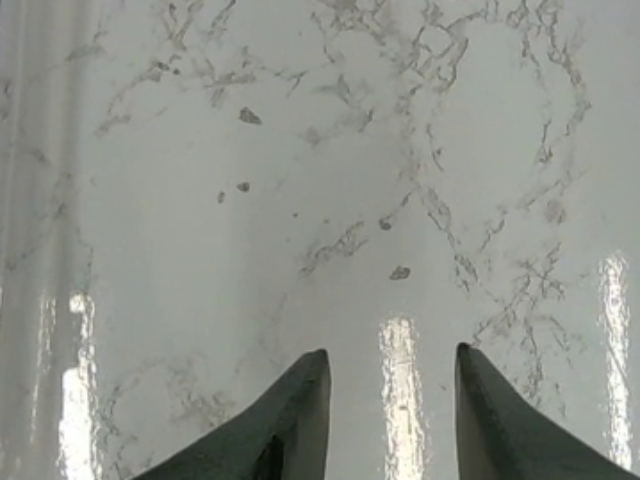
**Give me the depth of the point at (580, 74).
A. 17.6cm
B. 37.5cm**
B. 37.5cm

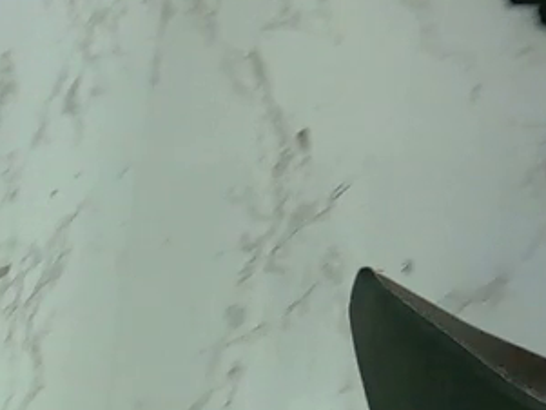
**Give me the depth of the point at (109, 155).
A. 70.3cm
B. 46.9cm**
B. 46.9cm

